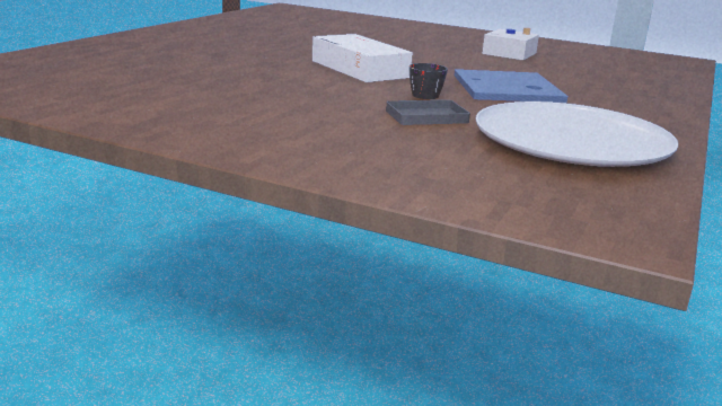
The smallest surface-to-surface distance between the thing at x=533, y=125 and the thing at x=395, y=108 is 1.6 centimetres.
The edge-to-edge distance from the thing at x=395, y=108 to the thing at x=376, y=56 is 16.5 centimetres.
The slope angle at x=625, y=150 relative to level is 0 degrees.
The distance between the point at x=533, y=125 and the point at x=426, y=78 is 18.6 centimetres.
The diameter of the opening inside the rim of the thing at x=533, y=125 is 25.3 centimetres.
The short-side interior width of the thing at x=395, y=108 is 7.0 centimetres.
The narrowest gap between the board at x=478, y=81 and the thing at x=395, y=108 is 8.2 centimetres.
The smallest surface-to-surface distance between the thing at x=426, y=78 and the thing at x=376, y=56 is 7.7 centimetres.
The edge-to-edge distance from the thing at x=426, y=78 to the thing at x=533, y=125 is 11.4 centimetres.
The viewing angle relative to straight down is 67 degrees.
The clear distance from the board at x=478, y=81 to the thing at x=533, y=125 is 7.9 centimetres.
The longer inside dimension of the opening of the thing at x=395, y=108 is 10.0 centimetres.
